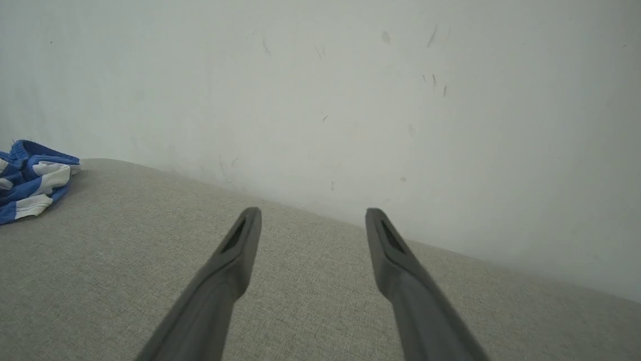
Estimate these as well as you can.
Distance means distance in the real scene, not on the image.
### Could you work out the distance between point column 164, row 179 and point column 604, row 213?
688 millimetres

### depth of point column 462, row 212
461 millimetres

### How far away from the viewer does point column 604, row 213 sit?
387 millimetres

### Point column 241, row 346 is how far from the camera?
212 millimetres

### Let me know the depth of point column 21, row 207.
326 millimetres

